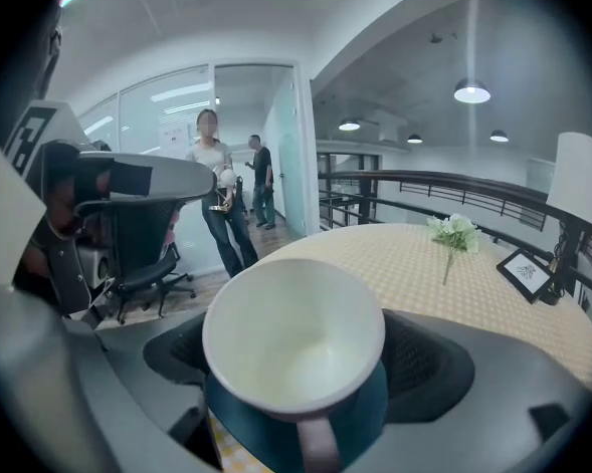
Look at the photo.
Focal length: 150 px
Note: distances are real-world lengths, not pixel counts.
the point at (399,244) to the point at (228,247) straight line:
136.5 cm
farthest of the point at (308,169) and the point at (399,244):
the point at (308,169)
depth of the point at (318,254):
41.4 cm
distance the point at (308,169) to the point at (375,232):
134.4 cm
farther from viewpoint the point at (375,232) vs the point at (369,180):
the point at (369,180)
